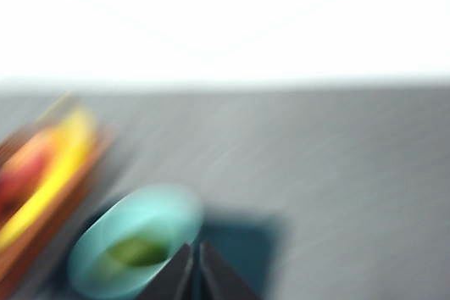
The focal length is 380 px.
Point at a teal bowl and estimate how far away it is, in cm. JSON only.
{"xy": [125, 247], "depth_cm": 41.8}
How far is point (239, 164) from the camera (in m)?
0.58
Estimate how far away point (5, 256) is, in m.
0.43
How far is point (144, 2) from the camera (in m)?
0.73
